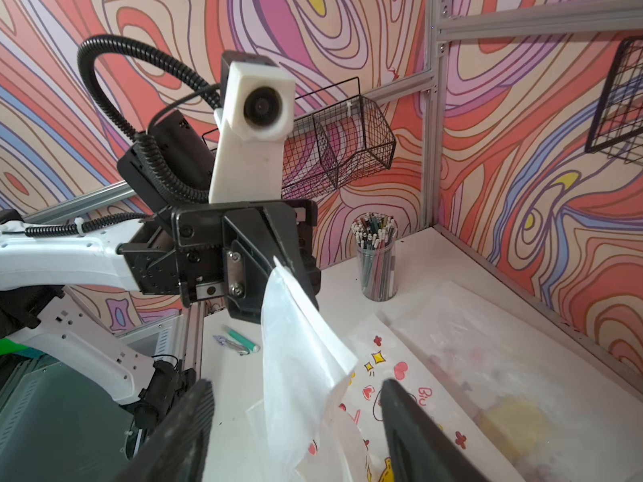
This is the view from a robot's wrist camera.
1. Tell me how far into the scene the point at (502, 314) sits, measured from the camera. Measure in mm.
Looks like 538mm.
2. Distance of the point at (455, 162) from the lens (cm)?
Estimated at 71.8cm.
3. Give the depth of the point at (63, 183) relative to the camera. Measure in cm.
Estimated at 51.9cm.
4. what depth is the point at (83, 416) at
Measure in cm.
The point at (83, 416) sits about 56.2cm away.
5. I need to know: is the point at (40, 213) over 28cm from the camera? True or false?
true
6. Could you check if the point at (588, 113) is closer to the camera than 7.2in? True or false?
false
